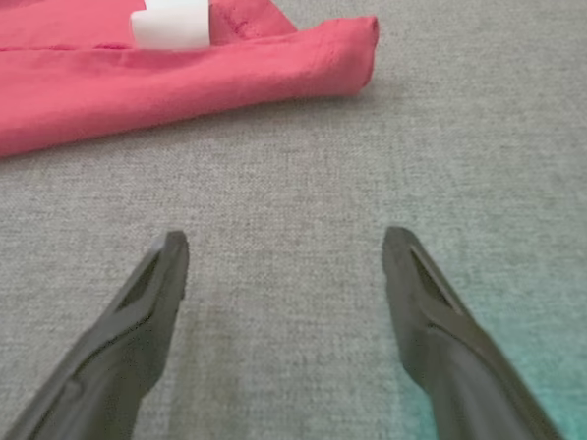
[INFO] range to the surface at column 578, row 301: 0.10 m
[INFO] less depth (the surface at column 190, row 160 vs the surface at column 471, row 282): the surface at column 471, row 282
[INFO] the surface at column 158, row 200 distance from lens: 0.13 m
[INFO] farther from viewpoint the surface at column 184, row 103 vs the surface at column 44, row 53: the surface at column 44, row 53
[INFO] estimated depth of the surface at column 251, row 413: 0.09 m
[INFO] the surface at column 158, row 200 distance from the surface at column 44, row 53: 0.09 m
